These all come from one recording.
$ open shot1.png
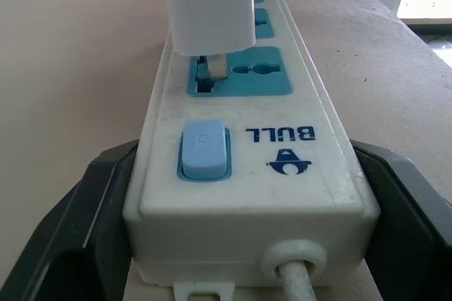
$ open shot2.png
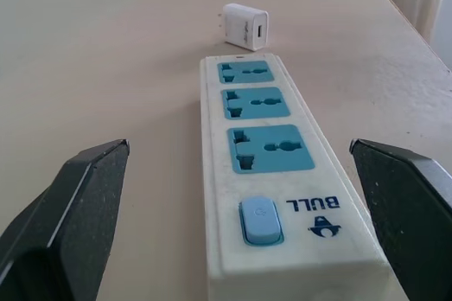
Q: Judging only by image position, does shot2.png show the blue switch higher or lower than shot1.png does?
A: Lower.
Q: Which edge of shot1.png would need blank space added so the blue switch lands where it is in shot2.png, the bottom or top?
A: Top.
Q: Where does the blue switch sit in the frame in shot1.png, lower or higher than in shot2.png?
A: Higher.
